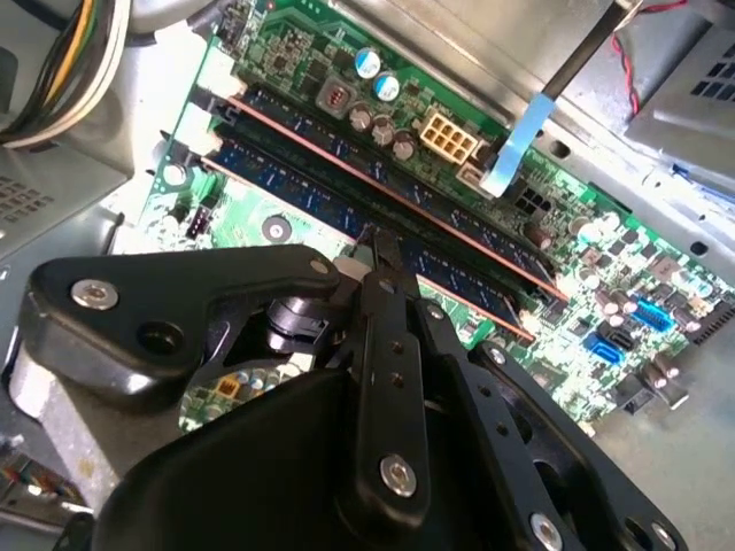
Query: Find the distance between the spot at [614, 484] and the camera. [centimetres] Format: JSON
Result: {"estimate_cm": 8.5}
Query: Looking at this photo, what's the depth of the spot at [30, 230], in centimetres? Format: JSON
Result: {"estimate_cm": 12.7}
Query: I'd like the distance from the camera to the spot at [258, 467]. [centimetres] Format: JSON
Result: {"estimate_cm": 6.2}
